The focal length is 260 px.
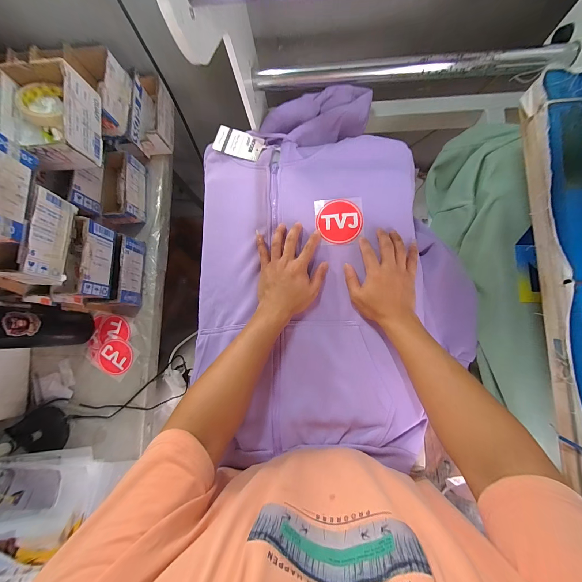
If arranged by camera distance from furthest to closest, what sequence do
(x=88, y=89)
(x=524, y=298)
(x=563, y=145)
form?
(x=88, y=89) → (x=524, y=298) → (x=563, y=145)

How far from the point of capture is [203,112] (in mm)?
716

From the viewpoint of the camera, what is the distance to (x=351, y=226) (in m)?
0.485

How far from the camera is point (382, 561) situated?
0.197 metres

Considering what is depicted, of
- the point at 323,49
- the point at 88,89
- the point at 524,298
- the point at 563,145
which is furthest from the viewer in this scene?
the point at 323,49

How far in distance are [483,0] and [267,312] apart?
0.847 m

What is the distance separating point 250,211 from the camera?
0.505 m

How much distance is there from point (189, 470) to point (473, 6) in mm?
1043

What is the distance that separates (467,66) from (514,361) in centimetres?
52.8

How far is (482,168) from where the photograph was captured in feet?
1.643

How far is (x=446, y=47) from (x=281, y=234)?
70.2 centimetres

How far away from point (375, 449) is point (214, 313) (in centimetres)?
36.6

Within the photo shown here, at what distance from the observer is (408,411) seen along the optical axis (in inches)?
17.09

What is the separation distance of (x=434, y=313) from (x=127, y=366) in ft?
2.330

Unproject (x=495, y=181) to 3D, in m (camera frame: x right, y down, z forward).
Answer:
(0.386, -0.207, 0.484)

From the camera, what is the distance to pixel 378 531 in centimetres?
22.1

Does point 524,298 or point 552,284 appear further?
point 524,298

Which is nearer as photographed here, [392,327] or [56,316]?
[392,327]

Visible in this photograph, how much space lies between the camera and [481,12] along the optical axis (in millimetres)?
592

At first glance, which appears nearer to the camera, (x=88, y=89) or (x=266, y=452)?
(x=266, y=452)

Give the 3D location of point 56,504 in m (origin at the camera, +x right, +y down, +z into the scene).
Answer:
(-0.441, 0.402, 0.484)

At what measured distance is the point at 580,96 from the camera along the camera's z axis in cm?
35.8

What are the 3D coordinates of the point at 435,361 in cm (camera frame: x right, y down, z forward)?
(19.6, 9.6, 34.9)
